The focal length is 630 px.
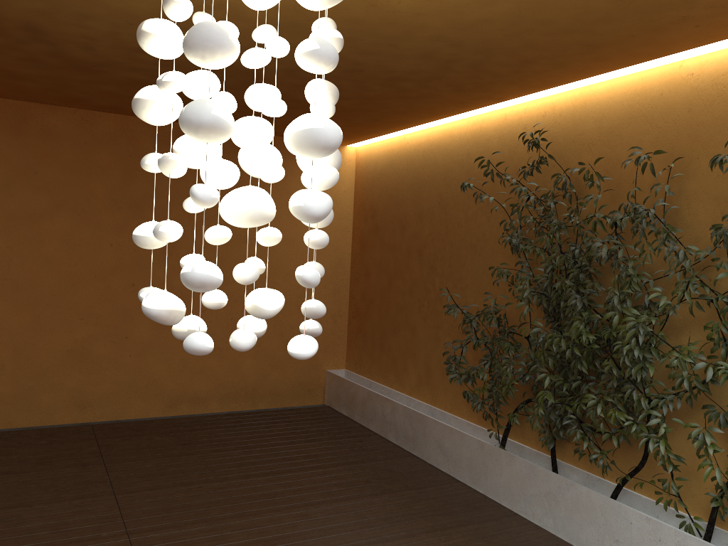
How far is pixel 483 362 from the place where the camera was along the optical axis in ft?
14.9

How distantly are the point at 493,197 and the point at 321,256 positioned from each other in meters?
2.86

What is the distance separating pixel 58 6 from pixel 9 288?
10.8 feet

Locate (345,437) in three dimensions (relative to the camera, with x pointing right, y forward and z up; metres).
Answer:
(-0.17, 6.02, -1.57)

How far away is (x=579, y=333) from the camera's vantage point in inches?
145

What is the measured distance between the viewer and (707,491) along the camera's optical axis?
346cm

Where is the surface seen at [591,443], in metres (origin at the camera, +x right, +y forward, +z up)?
(1.38, 3.82, -1.03)

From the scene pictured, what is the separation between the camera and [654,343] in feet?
11.1

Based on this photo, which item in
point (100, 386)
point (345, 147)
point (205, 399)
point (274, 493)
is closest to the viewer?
point (274, 493)

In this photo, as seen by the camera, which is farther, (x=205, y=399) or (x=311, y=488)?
(x=205, y=399)

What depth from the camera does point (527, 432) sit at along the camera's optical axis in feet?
15.5

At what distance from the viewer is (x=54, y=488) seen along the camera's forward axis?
14.6ft

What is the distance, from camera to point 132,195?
6.21 metres

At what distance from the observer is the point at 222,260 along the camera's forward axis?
6.66 meters

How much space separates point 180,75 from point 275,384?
5645 millimetres

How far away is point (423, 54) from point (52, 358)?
14.7ft

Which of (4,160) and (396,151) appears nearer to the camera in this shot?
(4,160)

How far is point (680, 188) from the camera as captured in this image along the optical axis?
3.66m

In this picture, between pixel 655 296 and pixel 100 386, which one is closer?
pixel 655 296

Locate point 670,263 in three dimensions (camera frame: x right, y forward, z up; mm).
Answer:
(1801, 3702, 56)

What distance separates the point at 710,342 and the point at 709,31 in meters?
1.64

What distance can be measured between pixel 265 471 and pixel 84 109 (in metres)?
3.75

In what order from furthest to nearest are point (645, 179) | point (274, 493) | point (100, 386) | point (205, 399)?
point (205, 399) → point (100, 386) → point (274, 493) → point (645, 179)
